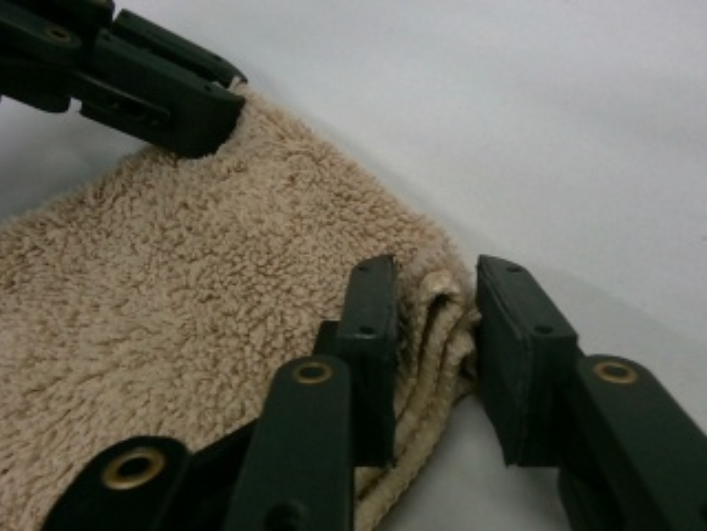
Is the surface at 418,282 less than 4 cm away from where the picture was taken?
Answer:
no
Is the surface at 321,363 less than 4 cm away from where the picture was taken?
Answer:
no
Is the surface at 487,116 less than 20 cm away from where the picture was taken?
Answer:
yes
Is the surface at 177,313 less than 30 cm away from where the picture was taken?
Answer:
yes
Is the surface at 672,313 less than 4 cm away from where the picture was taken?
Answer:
no
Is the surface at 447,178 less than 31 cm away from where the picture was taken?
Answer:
yes
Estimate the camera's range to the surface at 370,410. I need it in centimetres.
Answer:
about 7.2 cm
